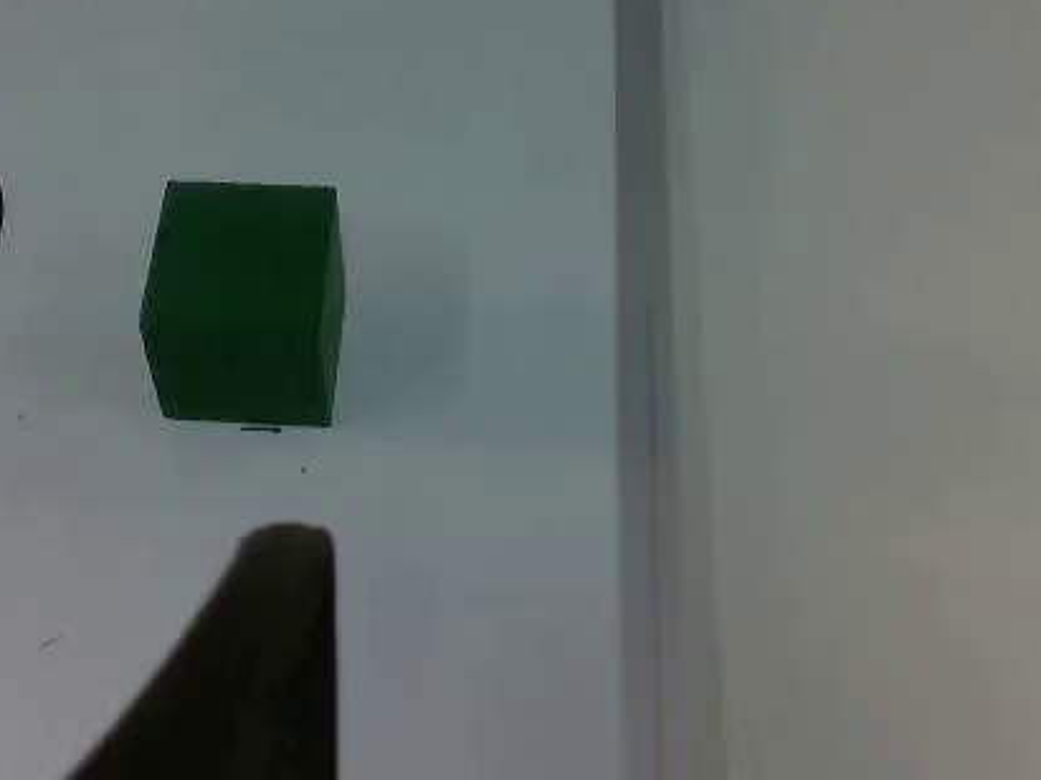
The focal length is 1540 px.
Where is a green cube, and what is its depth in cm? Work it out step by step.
Position in the image: (246, 287)
Edges: (235, 422), (250, 184)
Apparent span = √((250 − 235)² + (422 − 184)²) = 238 px
True span ≈ 6.7 cm
Depth = focal length × true span / apparent span = 1540 × 6.7 / 238 = 43.4 cm
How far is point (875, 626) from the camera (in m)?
0.391
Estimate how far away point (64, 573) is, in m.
0.407
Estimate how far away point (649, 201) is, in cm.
48.5
